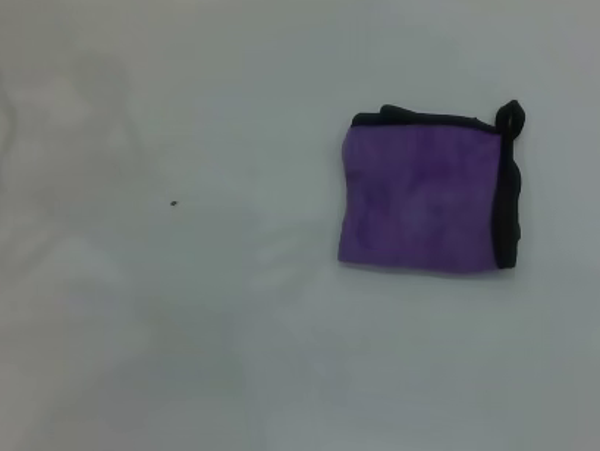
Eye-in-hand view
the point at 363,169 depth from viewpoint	580 mm
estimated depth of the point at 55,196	603 mm
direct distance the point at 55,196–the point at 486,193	283 mm
